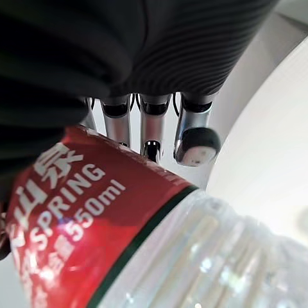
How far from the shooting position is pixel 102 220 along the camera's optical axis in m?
0.059

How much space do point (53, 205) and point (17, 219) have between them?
0.57 inches

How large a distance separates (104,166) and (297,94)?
15.43 inches

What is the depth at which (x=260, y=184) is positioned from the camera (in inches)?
13.41

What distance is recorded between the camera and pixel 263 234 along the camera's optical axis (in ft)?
0.208

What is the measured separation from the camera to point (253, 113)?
477mm

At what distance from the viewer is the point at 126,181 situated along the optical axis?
66 millimetres

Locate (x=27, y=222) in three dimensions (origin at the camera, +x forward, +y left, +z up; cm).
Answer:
(6.2, 4.3, -2.3)

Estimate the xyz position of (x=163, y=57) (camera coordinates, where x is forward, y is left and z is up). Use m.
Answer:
(0.052, -0.003, 0.025)

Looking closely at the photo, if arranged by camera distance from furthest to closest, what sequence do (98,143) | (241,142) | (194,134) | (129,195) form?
1. (241,142)
2. (194,134)
3. (98,143)
4. (129,195)

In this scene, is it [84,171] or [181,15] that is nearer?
[181,15]

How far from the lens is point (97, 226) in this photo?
2.30 inches

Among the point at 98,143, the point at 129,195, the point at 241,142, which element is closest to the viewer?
the point at 129,195

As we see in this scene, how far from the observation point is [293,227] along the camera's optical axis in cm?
24.5

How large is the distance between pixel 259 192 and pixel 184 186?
0.319 meters

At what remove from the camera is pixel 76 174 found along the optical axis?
6.9cm

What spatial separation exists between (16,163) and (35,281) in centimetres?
3.8

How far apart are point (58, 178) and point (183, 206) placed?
0.149ft

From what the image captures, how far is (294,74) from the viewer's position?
1.229 ft

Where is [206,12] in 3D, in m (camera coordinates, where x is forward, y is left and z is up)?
(0.047, -0.012, 0.033)

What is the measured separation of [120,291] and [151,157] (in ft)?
0.319
